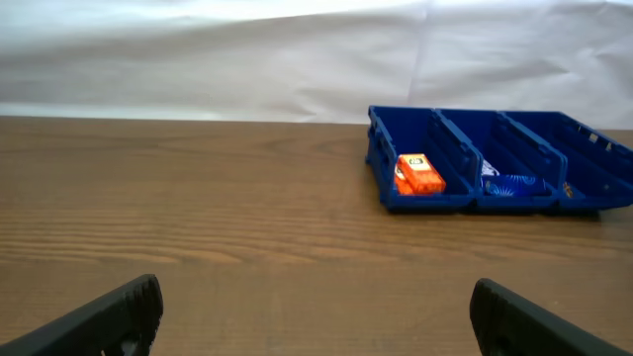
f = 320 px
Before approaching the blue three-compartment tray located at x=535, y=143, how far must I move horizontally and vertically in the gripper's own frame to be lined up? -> right: 25.9 cm and down: 6.3 cm
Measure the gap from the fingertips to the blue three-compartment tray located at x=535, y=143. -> approx. 41.5 cm
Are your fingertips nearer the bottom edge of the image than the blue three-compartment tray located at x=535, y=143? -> yes
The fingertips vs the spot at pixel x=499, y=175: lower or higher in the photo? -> lower
